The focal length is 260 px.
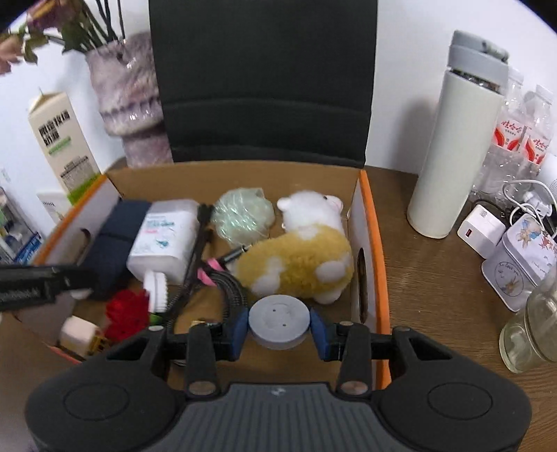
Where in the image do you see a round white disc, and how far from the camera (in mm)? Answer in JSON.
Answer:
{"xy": [280, 325], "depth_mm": 124}

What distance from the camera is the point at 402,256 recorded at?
0.842 feet

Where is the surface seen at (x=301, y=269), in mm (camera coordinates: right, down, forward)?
(16, 14, 190)

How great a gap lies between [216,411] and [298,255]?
15.2 centimetres

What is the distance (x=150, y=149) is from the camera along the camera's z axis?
0.33 m

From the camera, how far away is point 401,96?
0.28 meters

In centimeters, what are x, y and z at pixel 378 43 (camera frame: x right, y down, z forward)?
(12.6, -26.4, 23.4)

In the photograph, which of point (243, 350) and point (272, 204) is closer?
point (243, 350)

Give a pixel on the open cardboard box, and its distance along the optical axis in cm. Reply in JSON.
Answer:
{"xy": [368, 223], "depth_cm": 19.7}

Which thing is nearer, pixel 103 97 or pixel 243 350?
pixel 243 350

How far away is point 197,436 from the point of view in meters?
0.04

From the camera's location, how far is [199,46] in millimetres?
203

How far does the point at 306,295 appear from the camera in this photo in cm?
20.0

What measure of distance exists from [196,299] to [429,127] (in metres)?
0.38

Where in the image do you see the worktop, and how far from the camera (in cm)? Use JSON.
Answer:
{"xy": [434, 277], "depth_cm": 23.6}

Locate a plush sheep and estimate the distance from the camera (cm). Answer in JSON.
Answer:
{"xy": [303, 257], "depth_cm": 19.2}

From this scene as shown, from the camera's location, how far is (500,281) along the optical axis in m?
0.21

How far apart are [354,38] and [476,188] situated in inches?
11.55

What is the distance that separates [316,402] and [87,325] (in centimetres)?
21.2

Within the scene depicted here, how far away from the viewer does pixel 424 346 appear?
0.247ft

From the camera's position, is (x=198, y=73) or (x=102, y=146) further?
(x=102, y=146)
